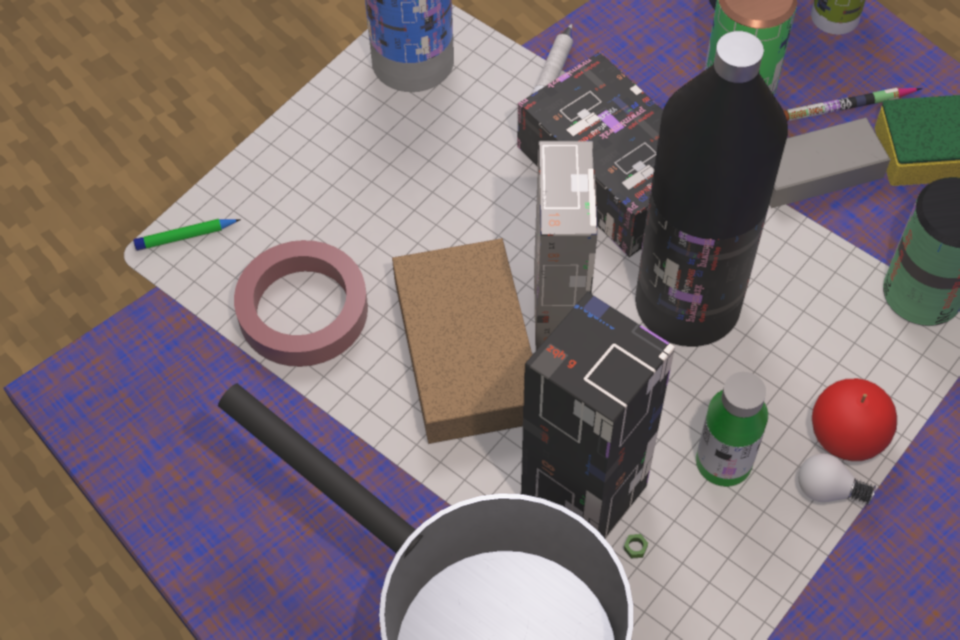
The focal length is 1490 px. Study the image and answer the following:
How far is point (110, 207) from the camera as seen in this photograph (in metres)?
2.21

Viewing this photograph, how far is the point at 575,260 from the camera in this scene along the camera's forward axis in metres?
1.09

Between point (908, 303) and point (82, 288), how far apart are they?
4.291ft

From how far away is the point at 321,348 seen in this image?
3.908ft

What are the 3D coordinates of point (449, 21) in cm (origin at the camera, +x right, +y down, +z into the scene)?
(-2.7, -26.2, 131.1)

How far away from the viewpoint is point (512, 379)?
1.16 meters

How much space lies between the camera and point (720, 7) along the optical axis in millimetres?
1249

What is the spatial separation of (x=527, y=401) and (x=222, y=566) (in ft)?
0.94

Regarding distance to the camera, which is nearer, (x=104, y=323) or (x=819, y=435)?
(x=819, y=435)

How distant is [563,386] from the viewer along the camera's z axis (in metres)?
0.95

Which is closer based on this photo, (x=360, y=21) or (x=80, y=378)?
(x=80, y=378)

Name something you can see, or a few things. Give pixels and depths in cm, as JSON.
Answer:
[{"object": "marker", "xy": [556, 59], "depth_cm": 135.2}, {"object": "bulb", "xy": [831, 481], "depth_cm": 111.5}]

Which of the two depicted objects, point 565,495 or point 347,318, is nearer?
point 565,495

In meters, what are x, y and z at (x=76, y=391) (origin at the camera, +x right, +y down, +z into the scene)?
(-0.324, 0.057, 1.201)

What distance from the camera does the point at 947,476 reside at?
1.15m

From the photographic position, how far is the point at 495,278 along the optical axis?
1.21 metres

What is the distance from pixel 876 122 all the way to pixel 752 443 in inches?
14.99

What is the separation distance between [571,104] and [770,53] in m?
0.17
